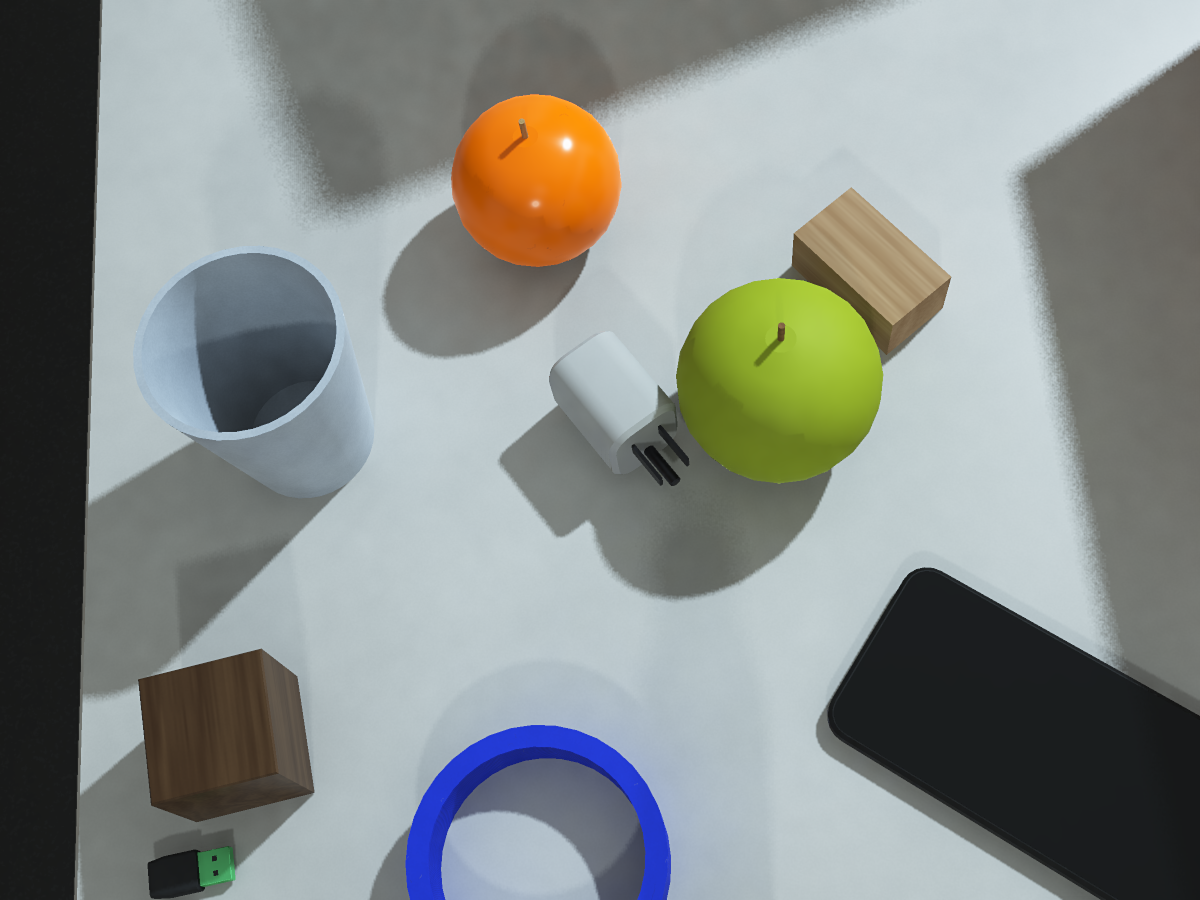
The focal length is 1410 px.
Find the real distance, not the image one, between the USB stick at (190, 872) and the block at (870, 268). Roughly is fine. Reply in plain English. A straight line from the USB stick at (190, 872) to the block at (870, 268) would be 34 centimetres long.
Would a ruler show the cube at (224, 736) as wider than 10 centimetres? (yes/no) No.
Okay, the cube at (224, 736) versus the cup: which one's closer to the camera? Reply in plain English. Measured from the camera, the closer of the cube at (224, 736) and the cup is the cube.
